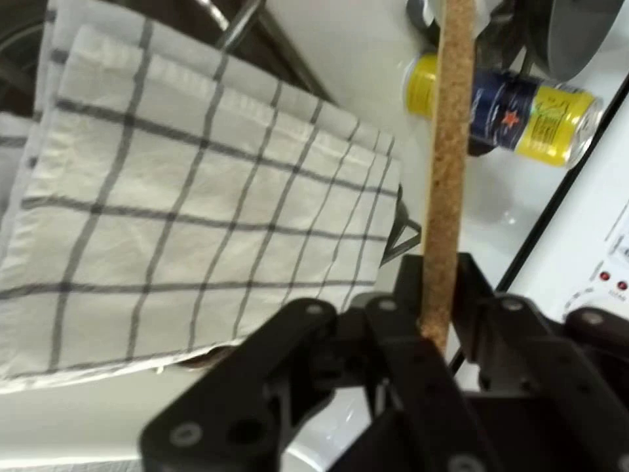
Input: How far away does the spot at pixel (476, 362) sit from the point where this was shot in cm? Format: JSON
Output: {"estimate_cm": 13.2}
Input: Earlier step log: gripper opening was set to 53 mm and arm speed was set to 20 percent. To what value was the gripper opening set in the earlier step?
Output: 53 mm
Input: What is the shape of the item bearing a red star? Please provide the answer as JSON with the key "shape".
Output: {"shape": "cylindrical"}
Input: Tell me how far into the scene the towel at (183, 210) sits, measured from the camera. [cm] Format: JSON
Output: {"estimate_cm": 23.2}
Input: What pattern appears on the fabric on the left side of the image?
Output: The fabric bears a checked pattern of dark grey lines on a white background.
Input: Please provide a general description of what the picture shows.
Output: The picture shows a black gripper holding a long, thin brown piece of material above a white surface, with checked cloth on the left and a yellow and dark blue can at the upper right.
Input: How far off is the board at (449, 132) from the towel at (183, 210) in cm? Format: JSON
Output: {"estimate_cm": 13.6}
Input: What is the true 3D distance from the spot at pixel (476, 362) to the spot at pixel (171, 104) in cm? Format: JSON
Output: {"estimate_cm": 15.0}
